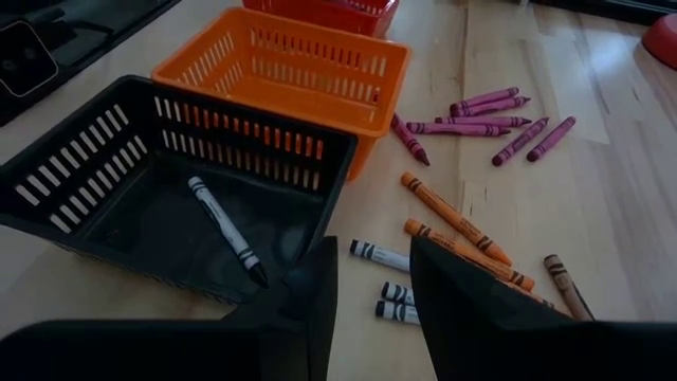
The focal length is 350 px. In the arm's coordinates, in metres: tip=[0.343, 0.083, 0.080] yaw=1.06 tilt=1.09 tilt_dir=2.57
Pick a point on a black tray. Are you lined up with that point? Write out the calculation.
Black tray: at (160, 170)
Where the gripper would land, going straight down: (343, 344)
Offset right in the image ≈ -0.125 m
Offset up in the image ≈ 0.107 m
Image right, in the arm's axes = (cos(yaw), sin(yaw)) = (cos(1.06), sin(1.06)) = (0.489, 0.872)
Image up, in the arm's axes = (-sin(yaw), cos(yaw)) = (-0.872, 0.489)
Move = offset right × image right + offset up × image up = -0.125 × (0.489, 0.872) + 0.107 × (-0.872, 0.489) = (-0.154, -0.057) m
Goal = tip + move = (0.343, 0.083) + (-0.154, -0.057) = (0.189, 0.026) m
Distance to move = √((-0.154)² + (-0.057)²) = 0.164 m
Lined up (within 0.02 m)? 0.164 ≥ 0.02, so no
